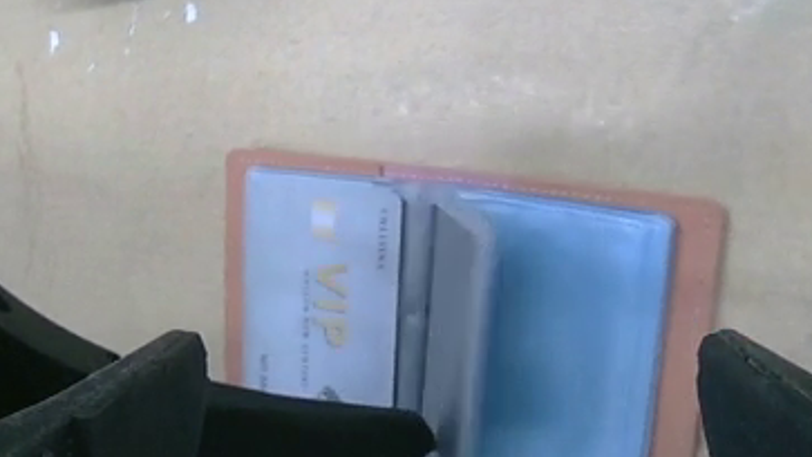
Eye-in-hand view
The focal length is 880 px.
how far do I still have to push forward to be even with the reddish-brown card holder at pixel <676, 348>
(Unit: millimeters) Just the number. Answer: 42
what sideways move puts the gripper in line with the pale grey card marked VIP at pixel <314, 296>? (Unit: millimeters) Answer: 43 to the left
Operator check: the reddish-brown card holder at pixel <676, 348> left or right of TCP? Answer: right
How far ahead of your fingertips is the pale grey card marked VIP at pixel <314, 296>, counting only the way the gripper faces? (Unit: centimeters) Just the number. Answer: 8.1
